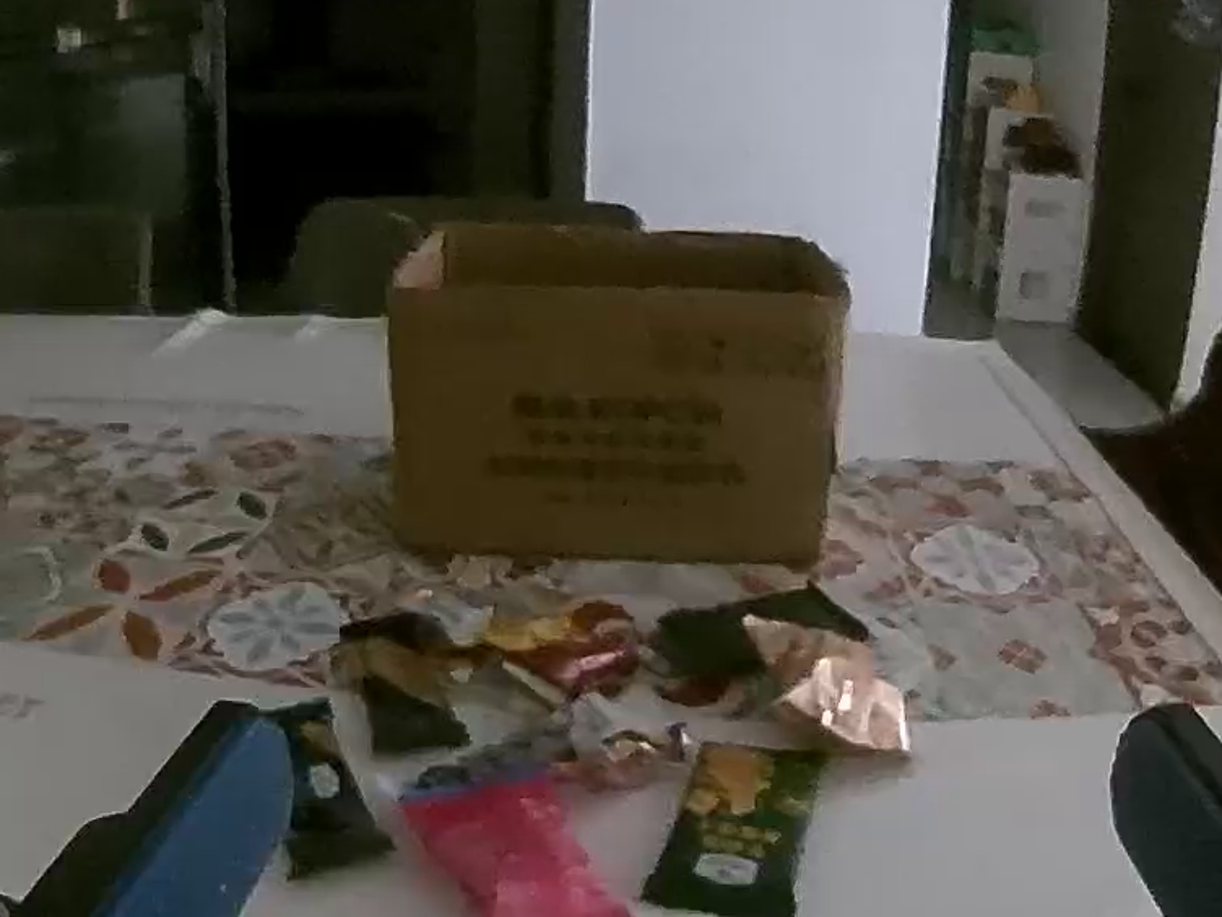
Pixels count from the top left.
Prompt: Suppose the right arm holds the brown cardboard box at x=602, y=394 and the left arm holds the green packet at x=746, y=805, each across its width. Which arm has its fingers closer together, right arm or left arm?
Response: Left arm

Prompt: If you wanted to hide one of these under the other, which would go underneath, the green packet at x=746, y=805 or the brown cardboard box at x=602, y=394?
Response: The green packet

